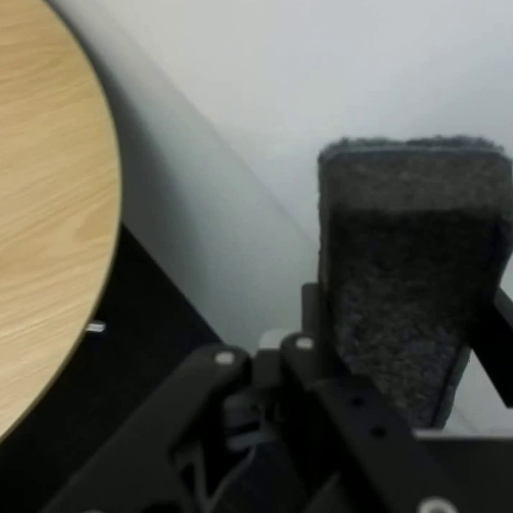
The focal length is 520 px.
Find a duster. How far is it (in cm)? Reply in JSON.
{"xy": [421, 236], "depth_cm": 12.9}
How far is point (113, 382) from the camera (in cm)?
124.9
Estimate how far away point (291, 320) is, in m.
0.718
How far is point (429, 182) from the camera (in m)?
0.128
